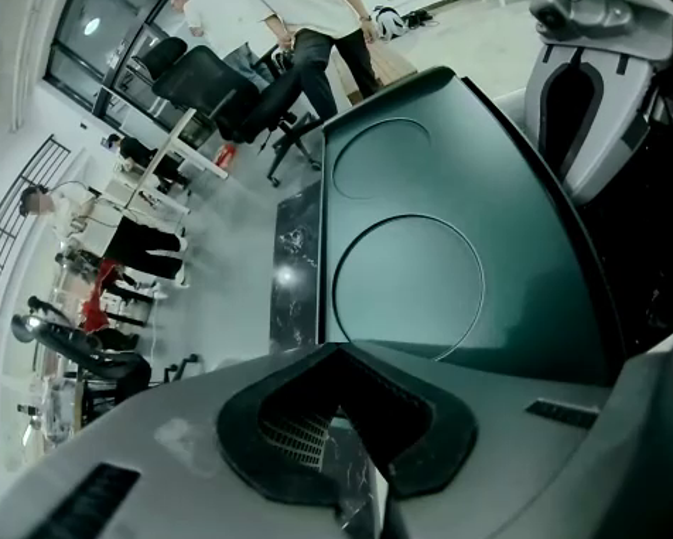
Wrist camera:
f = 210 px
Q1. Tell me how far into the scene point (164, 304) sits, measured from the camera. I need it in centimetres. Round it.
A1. 196 cm

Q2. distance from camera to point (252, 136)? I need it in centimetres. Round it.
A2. 101 cm

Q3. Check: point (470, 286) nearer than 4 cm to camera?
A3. no

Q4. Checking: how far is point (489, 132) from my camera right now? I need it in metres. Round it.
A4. 0.10 m

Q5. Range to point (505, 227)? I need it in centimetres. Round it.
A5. 9 cm

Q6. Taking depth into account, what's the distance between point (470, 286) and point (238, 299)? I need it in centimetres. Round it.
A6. 135 cm

